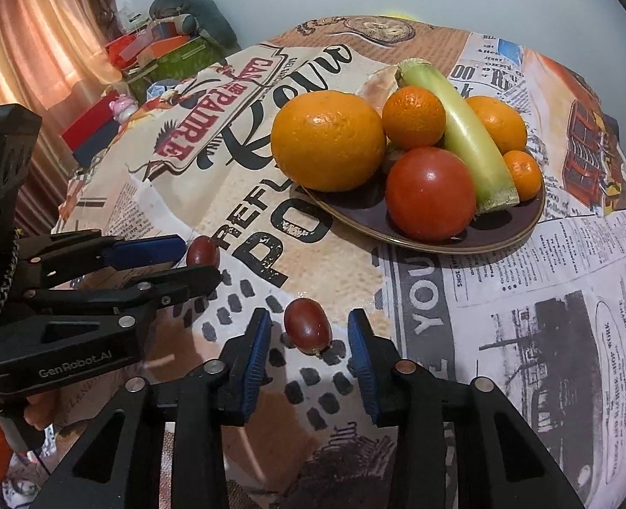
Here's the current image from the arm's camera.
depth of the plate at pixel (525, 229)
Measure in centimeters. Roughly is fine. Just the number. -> 11
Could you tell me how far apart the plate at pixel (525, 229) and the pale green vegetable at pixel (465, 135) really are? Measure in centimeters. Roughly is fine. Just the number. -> 6
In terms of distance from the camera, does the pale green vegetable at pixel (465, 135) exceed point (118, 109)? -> no
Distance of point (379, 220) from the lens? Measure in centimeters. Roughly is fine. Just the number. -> 14
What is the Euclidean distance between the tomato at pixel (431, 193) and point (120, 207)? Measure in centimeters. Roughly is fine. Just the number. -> 30
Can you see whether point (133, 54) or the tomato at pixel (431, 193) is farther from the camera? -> point (133, 54)
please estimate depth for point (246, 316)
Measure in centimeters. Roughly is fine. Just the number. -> 14
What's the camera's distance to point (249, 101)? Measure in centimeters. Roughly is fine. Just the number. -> 28
